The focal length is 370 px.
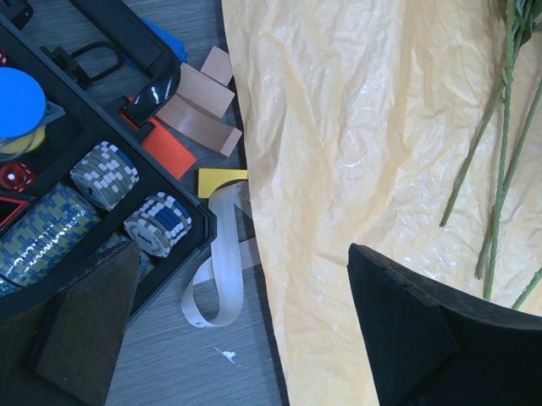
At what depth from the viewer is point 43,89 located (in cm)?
24.7

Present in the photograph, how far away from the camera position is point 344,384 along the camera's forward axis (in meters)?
0.341

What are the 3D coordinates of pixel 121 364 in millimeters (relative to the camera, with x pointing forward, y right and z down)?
(309, -130, 141)

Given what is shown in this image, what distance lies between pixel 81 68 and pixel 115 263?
0.210 metres

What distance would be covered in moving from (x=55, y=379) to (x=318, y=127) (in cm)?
27.0

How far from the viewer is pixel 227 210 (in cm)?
31.0

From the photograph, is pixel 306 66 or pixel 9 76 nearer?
pixel 9 76

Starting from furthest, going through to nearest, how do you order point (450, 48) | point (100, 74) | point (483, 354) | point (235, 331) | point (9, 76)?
point (450, 48), point (235, 331), point (100, 74), point (9, 76), point (483, 354)

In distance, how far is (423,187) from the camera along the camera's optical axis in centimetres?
37.0

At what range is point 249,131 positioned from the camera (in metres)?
0.301

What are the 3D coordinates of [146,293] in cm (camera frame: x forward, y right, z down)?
(26.0, -9.1, 6.6)

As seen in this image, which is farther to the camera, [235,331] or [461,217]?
[461,217]

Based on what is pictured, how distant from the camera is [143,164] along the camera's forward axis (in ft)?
0.858

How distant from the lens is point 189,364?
12.68 inches

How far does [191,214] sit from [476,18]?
1.136ft

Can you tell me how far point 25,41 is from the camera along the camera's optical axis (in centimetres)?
24.0

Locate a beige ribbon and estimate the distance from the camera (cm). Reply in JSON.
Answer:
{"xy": [224, 271], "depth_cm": 31.2}

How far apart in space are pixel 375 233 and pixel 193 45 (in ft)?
0.793
